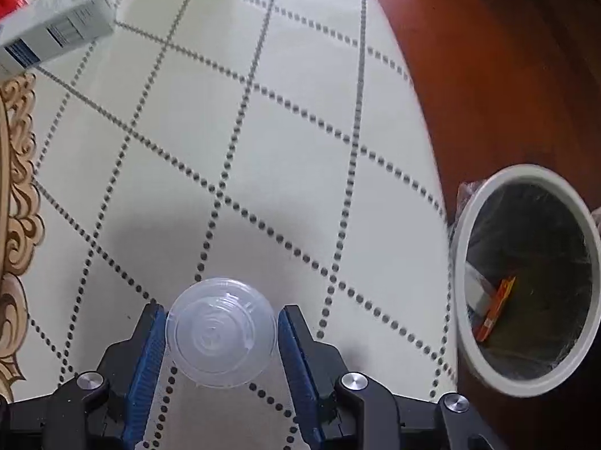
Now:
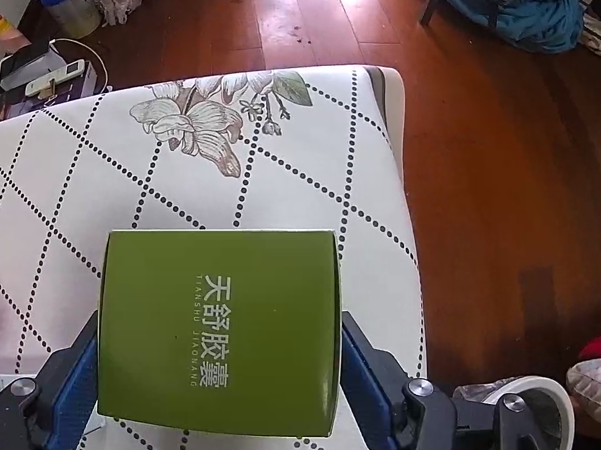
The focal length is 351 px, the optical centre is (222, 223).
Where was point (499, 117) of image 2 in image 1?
[489, 25]
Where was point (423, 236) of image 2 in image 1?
[420, 106]
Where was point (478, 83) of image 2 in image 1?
out of view
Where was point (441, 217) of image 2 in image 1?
[437, 93]
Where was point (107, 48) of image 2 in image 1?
out of view
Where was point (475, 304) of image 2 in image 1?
[479, 172]
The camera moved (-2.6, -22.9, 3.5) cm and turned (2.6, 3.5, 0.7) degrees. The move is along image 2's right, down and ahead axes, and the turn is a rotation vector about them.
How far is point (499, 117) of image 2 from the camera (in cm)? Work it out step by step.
Same point in image 1: (489, 25)
Lens distortion: too large to triangulate
Estimated depth ≈ 61.0 cm
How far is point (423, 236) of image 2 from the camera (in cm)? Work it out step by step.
Same point in image 1: (420, 106)
Lens distortion: too large to triangulate
Estimated depth ≈ 57.2 cm
